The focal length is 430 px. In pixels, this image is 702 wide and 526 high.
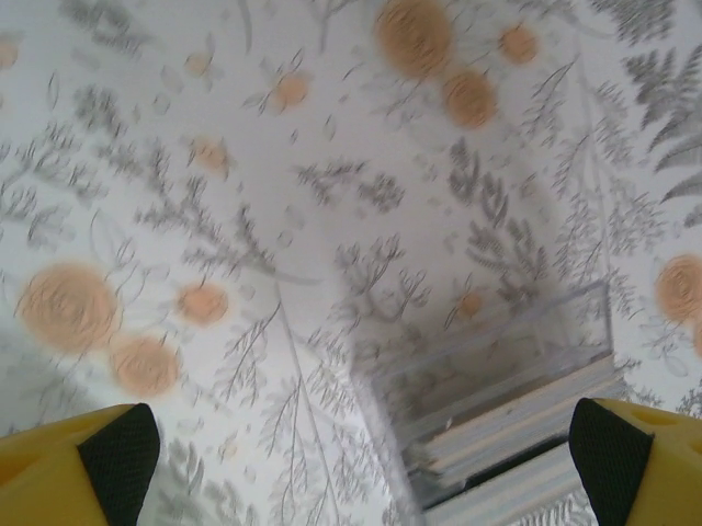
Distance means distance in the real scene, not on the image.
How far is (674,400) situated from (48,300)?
348 mm

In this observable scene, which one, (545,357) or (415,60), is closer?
(415,60)

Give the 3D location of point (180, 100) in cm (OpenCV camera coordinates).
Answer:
(-7.6, -7.2, 18.6)

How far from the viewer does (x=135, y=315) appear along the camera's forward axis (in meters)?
0.191

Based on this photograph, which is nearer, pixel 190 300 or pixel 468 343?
pixel 190 300

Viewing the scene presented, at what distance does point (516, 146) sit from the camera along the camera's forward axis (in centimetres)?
22.2

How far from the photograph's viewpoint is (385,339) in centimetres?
21.8

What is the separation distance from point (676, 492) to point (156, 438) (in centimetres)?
9.8

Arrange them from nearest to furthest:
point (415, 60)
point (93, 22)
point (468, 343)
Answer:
point (93, 22) < point (415, 60) < point (468, 343)

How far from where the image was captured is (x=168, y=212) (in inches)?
7.46

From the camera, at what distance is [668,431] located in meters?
0.072

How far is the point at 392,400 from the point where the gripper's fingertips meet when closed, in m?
0.135

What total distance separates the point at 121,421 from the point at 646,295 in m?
0.275

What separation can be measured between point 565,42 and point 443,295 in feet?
0.483

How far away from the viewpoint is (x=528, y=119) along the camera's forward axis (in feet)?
0.728

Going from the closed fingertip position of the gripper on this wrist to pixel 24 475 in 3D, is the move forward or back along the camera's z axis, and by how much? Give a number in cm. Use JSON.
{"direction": "back", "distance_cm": 3.1}

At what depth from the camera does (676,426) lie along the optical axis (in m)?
0.074

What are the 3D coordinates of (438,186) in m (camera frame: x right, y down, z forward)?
(0.042, -0.039, 0.215)

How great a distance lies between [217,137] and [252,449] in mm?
150

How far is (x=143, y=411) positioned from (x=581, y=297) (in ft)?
0.755

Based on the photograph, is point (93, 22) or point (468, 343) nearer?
point (93, 22)

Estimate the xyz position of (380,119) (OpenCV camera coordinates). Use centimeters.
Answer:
(1.2, -6.9, 20.5)

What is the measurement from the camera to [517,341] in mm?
234

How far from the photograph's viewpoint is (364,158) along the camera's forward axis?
0.206 m

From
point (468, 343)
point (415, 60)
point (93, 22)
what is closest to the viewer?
point (93, 22)

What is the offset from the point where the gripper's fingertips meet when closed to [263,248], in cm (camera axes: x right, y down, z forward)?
(-4.4, -4.2, 10.6)

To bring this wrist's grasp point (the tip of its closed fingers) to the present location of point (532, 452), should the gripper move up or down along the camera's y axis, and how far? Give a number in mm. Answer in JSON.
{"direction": "down", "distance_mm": 44}
